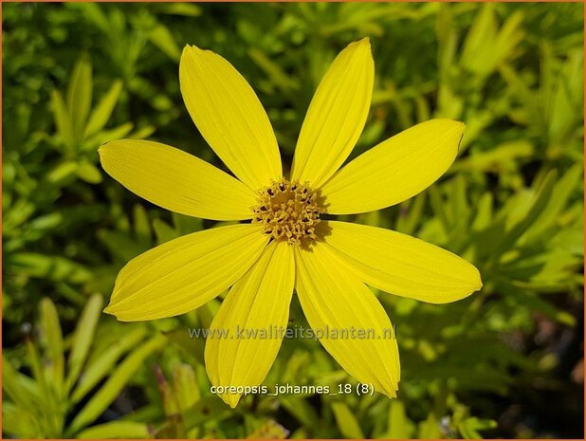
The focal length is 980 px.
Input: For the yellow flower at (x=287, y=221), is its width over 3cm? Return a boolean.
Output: true
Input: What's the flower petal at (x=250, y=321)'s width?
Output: 0.8cm
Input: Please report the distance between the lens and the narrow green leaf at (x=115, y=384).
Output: 15.5cm
